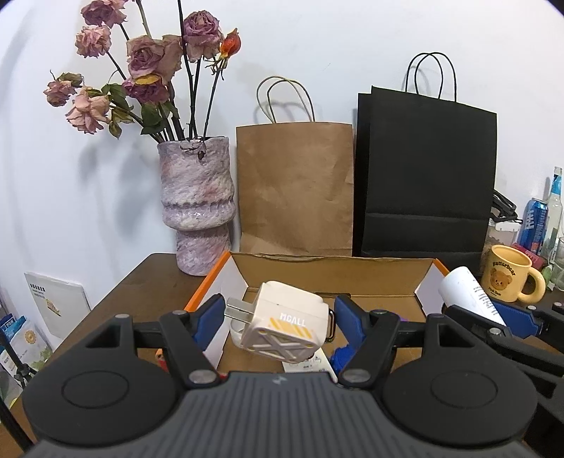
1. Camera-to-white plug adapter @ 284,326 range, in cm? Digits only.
12.8
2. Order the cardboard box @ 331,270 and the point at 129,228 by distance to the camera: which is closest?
cardboard box @ 331,270
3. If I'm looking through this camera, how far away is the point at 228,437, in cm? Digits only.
3.9
